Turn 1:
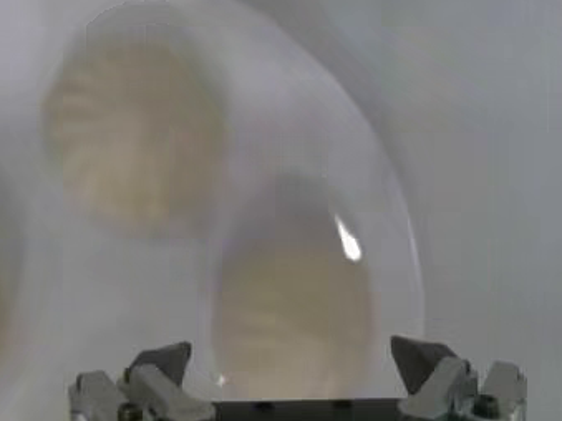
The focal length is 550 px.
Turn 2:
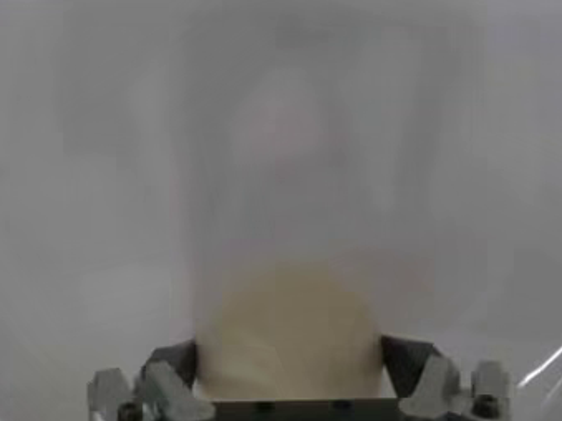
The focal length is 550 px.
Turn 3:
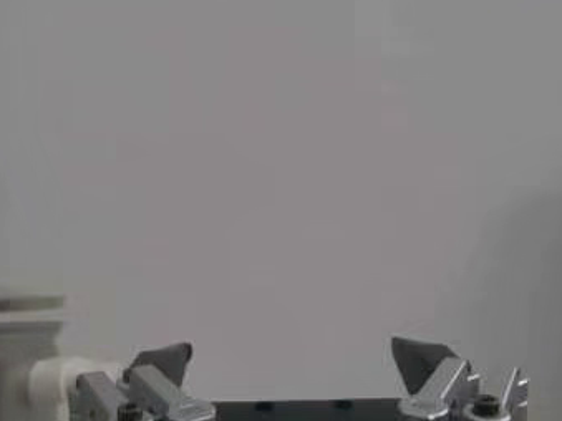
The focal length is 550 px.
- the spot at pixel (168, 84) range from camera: 648 mm
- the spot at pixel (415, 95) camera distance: 653 mm
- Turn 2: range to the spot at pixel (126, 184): 226 mm
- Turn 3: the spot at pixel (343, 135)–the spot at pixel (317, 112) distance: 41 mm
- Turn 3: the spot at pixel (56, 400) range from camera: 300 mm
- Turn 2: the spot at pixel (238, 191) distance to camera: 236 mm
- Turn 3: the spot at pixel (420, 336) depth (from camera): 610 mm
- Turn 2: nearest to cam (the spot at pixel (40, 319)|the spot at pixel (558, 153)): The spot at pixel (40, 319)
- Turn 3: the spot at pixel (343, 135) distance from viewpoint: 645 mm
